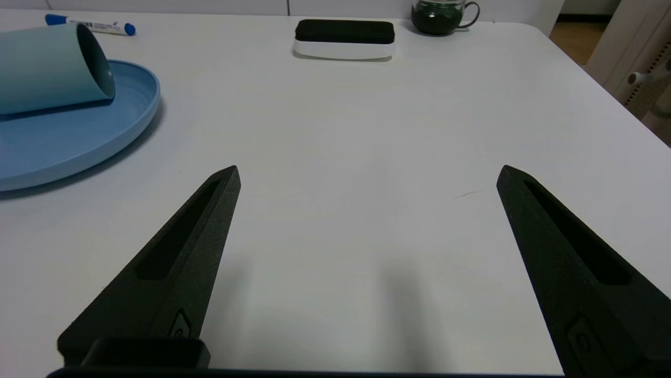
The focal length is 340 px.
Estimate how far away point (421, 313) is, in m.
0.192
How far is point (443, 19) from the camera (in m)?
0.485
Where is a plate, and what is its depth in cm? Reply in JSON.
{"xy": [73, 137], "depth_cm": 30.2}
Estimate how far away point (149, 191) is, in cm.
25.9
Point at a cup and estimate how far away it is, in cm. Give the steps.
Position in the image: (47, 69)
Edge pixels: (47, 26), (58, 107)
Size in the image = √((58 - 47)² + (107 - 26)²) = 82 px
Real size ≈ 7.2 cm
Depth = focal length · real size / size in the image = 340 · 7.2 / 82 = 29.9 cm
